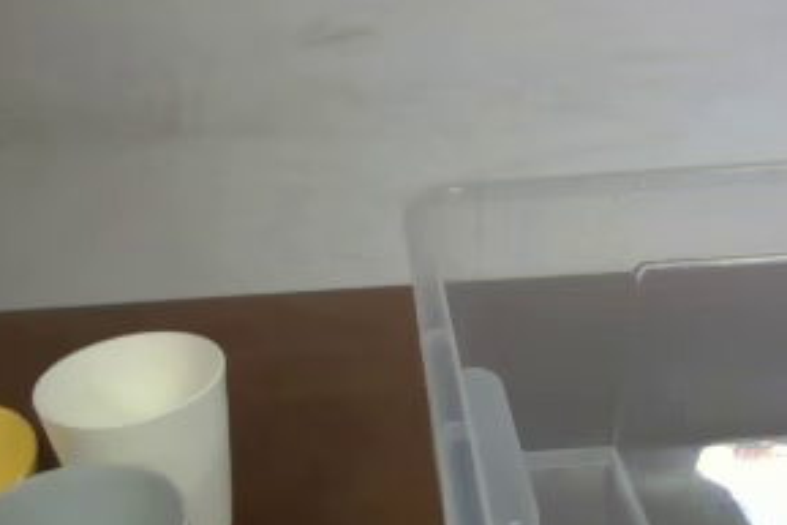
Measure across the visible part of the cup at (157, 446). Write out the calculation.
Physical span: about 6.3 cm
Opposite edges: (58, 452), (227, 443)
Apparent span = sqrt((227 - 58)^2 + (452 - 443)^2) = 169 px
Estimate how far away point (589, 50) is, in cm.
55.2
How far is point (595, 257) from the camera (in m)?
0.379
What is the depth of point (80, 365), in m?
0.366
